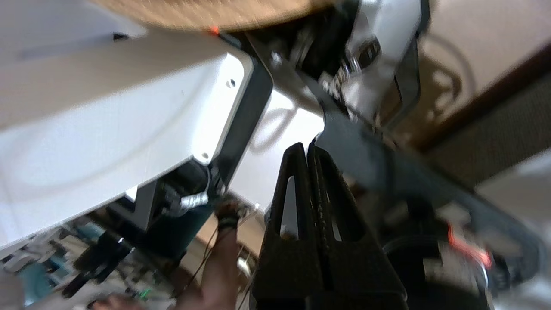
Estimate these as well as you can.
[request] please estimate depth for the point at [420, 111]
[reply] 27.2 inches
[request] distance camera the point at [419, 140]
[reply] 28.7 inches
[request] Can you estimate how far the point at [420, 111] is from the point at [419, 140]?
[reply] 3.3 inches
